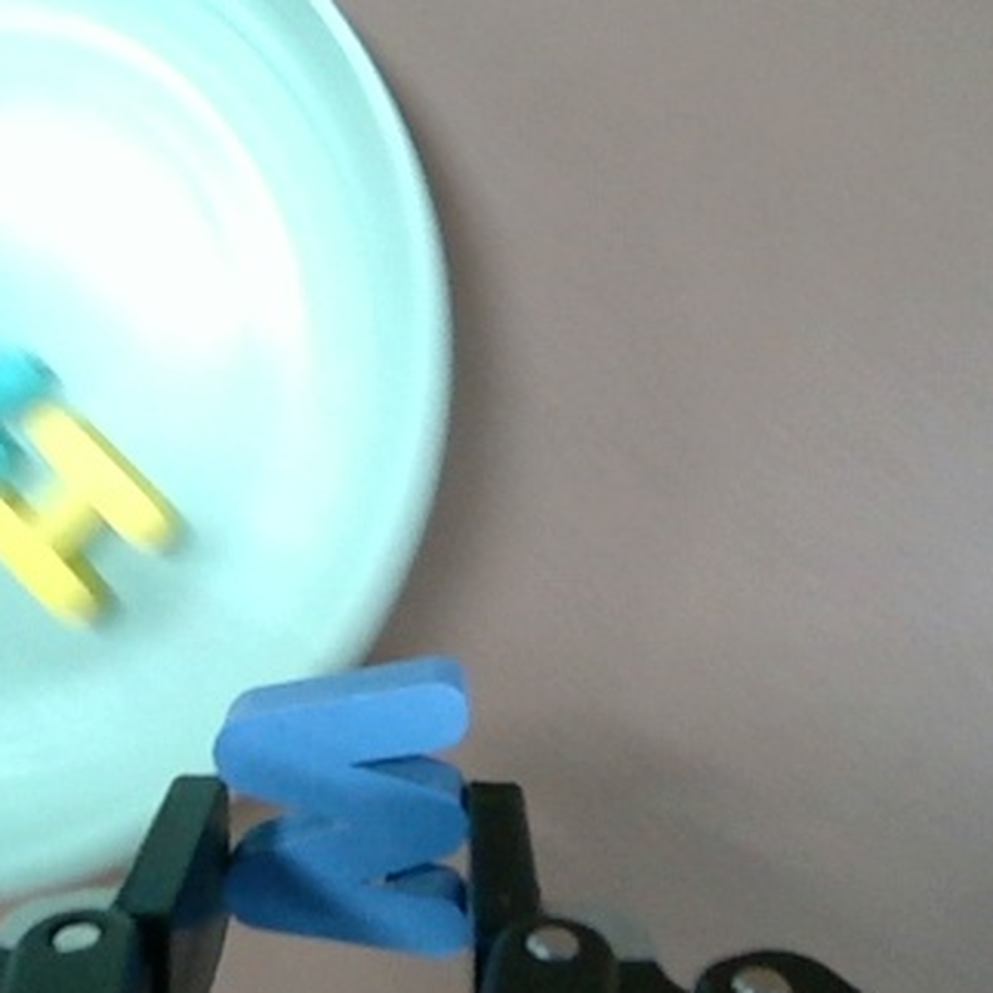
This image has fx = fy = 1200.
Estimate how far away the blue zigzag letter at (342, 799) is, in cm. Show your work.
True size ≈ 3.4 cm
Endpoints: (342, 676), (342, 939)
Size in the image = 939 − 676 = 263 px
Depth = focal length × true size ÷ size in the image = 1200 × 3.4 ÷ 263 = 15.5 cm
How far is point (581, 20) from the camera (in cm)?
23.2
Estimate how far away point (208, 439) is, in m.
0.23
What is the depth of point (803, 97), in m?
0.23
